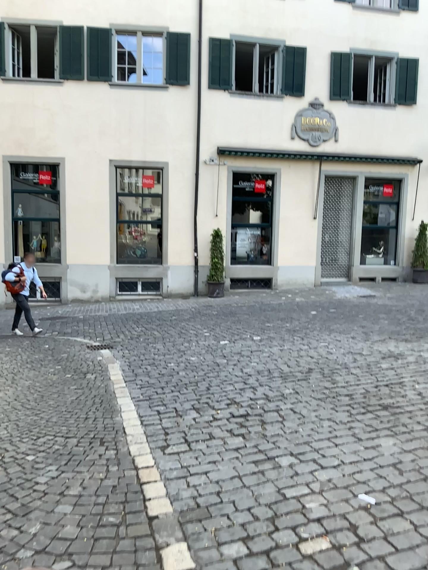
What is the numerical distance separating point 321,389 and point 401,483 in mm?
1918

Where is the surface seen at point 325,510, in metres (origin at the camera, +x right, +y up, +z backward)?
(0.59, -1.21, -2.53)

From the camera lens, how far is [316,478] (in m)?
2.86

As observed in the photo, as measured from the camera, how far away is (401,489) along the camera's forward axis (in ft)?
8.81

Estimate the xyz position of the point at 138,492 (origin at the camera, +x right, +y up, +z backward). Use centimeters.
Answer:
(-45, -122, -278)

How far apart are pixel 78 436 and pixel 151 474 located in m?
0.94

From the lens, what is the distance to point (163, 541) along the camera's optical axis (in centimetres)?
230

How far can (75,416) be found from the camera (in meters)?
4.14

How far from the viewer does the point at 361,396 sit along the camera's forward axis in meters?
4.42

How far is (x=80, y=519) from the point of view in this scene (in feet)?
8.20

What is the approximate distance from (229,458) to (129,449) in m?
0.74

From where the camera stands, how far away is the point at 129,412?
4258 mm

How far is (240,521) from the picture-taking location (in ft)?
8.05

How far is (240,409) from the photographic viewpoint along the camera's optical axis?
4.20 meters

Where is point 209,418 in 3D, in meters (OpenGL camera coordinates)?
(-0.05, -1.14, -4.02)
